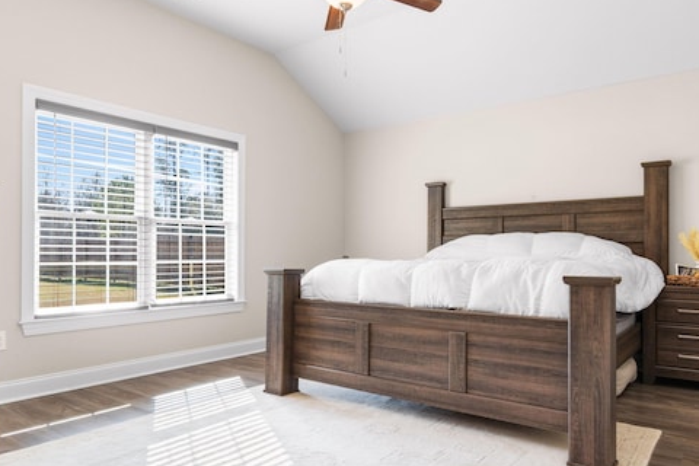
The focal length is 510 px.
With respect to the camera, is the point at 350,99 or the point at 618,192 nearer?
the point at 618,192

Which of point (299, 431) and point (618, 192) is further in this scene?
point (618, 192)

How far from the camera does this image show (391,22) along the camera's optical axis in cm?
440

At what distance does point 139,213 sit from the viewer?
3.81 meters

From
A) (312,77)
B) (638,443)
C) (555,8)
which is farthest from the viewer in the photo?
(312,77)

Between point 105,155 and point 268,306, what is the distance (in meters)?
1.64

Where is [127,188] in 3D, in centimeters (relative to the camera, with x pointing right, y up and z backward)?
(-165, 33, -375)

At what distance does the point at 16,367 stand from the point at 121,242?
1060 millimetres

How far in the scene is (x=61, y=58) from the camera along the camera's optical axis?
3.38 m

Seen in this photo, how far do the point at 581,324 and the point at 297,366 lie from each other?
5.59 ft

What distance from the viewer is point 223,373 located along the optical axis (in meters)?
3.74

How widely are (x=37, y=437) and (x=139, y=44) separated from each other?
110 inches

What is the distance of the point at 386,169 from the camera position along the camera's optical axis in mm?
5531

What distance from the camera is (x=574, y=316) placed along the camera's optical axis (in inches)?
85.7

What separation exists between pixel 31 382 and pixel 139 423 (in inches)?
39.3

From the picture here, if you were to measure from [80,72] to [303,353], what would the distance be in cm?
242

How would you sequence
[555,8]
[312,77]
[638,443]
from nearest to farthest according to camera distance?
[638,443] < [555,8] < [312,77]

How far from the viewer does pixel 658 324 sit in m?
3.57

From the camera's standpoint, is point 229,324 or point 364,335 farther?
point 229,324

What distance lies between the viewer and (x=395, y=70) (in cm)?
486

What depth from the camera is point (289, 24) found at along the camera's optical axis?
4383 mm

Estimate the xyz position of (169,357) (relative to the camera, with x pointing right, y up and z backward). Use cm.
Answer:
(-140, -97, -389)

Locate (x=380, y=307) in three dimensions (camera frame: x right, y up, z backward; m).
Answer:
(0.17, -0.42, -2.86)
